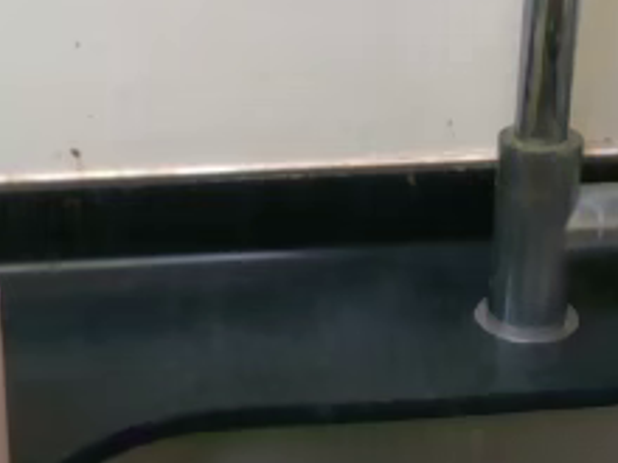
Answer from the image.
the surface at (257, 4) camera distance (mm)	463
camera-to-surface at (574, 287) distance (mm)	460
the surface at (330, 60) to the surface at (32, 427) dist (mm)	231
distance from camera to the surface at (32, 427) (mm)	382
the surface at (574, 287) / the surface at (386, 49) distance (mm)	155
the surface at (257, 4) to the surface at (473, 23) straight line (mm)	111
